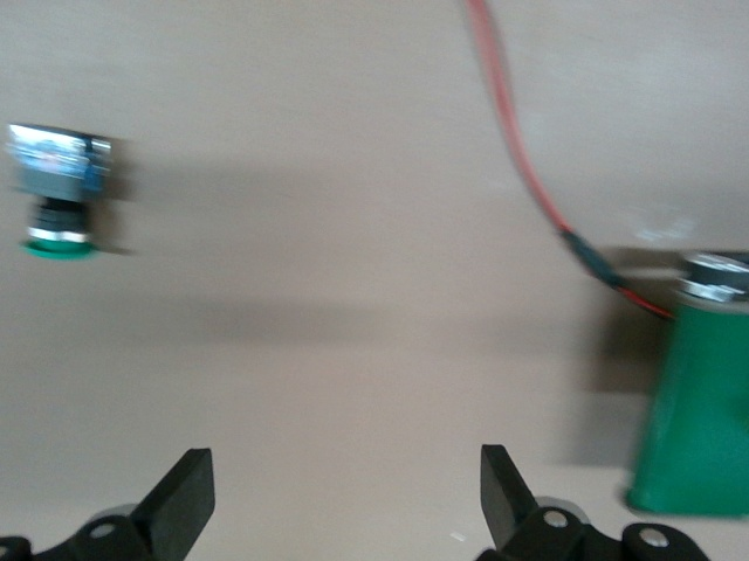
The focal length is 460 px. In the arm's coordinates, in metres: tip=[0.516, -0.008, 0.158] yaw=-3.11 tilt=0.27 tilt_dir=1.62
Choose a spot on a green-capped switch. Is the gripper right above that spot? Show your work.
Green-capped switch: pixel (55, 193)
Spot straight below the gripper: (361, 291)
Error right in the picture ≈ -0.180 m
Error up in the picture ≈ 0.078 m
Picture right, in the arm's axes = (cos(yaw), sin(yaw)) = (cos(-3.11), sin(-3.11)) = (-1.000, -0.032)
Picture up, in the arm's axes = (-sin(yaw), cos(yaw)) = (0.032, -1.000)
Move = error right * picture right + error up * picture up = -0.180 * (-1.000, -0.032) + 0.078 * (0.032, -1.000) = (0.182, -0.072) m
New position = tip + move = (0.516, -0.008) + (0.182, -0.072) = (0.698, -0.080) m
Distance to move = sqrt(0.182^2 + (-0.072)^2) = 0.196 m
Lined up (within 0.02 m)? 0.196 >= 0.02, so no
